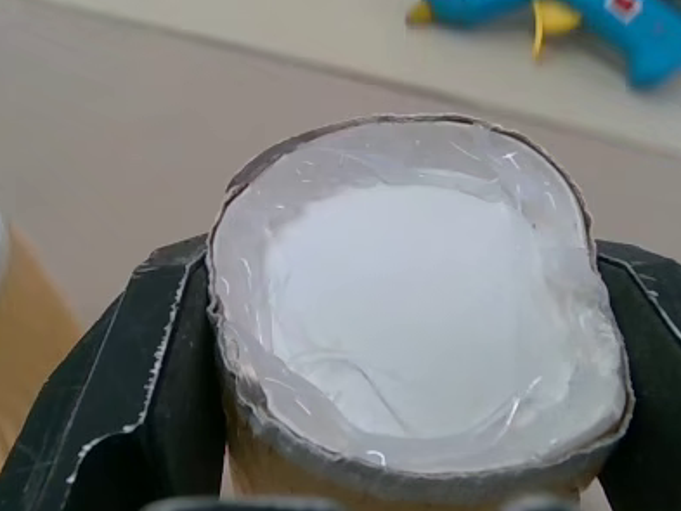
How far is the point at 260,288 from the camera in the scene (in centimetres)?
8.3

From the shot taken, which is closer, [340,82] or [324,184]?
[324,184]

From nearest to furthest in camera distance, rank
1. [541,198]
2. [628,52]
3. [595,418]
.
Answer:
[595,418] → [541,198] → [628,52]

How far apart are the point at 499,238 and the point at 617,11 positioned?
0.877 feet

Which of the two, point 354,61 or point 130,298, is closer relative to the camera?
point 130,298

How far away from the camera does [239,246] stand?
8.6cm

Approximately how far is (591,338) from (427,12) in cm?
30.2

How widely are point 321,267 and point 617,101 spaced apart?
0.269 m

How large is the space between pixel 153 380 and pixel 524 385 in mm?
38

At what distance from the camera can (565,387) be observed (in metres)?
0.072

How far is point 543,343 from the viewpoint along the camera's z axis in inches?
3.00

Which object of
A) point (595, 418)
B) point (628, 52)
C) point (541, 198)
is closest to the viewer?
point (595, 418)

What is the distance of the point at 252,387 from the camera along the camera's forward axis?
7.2 centimetres

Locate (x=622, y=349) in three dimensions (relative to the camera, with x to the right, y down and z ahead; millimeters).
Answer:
(30, 10, 74)

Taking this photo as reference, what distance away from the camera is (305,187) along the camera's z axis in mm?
93

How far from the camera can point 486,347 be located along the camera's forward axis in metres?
0.078

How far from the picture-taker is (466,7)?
334mm

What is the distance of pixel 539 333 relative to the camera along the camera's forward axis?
0.253 ft

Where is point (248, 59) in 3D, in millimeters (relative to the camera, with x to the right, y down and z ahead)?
(-44, -94, 326)

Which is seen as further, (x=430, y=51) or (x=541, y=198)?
(x=430, y=51)

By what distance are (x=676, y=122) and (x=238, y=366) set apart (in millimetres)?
287

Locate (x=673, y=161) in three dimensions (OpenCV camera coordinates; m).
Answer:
(0.139, -0.039, 0.284)
